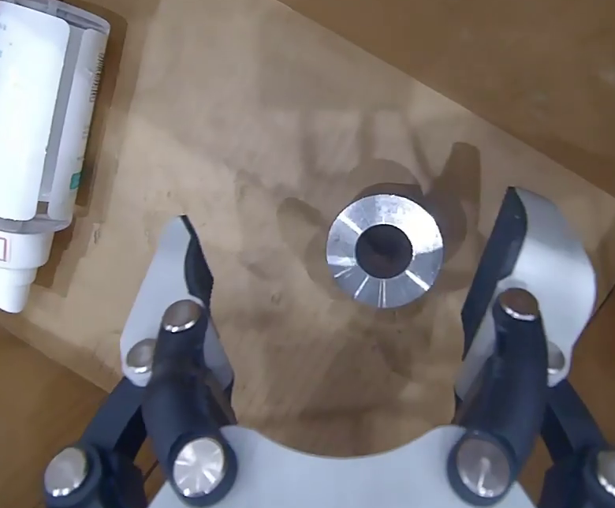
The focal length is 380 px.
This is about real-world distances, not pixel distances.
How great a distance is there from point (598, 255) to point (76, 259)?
0.249 metres

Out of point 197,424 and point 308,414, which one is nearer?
point 197,424

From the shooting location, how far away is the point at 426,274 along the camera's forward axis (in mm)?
119

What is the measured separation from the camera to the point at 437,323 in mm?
178

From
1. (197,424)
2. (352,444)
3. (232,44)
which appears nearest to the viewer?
(197,424)

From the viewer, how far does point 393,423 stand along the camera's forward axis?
0.654 feet

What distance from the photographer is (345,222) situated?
119mm

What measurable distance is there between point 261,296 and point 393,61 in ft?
0.403

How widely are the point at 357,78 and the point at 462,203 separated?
7.1cm

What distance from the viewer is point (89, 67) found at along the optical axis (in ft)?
0.517

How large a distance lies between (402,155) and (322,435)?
0.472 ft

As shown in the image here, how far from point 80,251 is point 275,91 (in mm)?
129

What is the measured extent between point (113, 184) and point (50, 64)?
6.2 centimetres

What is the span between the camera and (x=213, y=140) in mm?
176

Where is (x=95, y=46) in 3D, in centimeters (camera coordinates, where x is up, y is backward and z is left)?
(8.4, -15.6, 8.8)

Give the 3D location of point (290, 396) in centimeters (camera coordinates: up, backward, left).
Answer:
(-7.0, -20.7, 0.8)

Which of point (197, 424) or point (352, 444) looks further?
point (352, 444)

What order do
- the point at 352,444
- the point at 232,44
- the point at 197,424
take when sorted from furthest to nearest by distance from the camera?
the point at 352,444 > the point at 232,44 > the point at 197,424

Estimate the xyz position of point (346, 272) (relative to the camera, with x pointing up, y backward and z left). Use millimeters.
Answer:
(-6, -124, -12)

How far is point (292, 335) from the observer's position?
196 millimetres

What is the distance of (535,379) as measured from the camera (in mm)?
67

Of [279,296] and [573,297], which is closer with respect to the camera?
[573,297]

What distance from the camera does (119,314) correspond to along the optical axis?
21.6 cm
